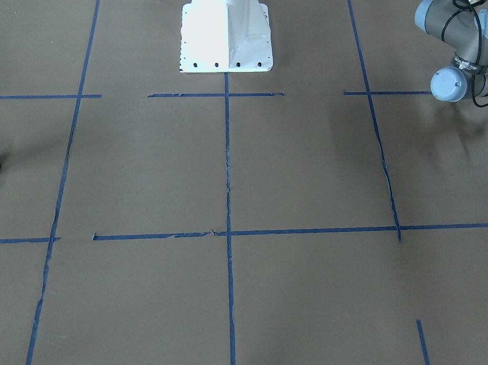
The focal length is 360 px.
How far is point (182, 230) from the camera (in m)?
0.83
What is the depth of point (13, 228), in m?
0.82
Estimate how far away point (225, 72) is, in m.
1.03
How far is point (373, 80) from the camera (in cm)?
103.8
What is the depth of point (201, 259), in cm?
81.0
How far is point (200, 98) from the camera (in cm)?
98.3
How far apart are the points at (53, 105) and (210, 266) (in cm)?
61.2
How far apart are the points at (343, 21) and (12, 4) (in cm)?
100.9
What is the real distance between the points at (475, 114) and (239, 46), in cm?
69.4
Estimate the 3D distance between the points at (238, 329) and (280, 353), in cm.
9.7
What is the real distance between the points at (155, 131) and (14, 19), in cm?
59.4
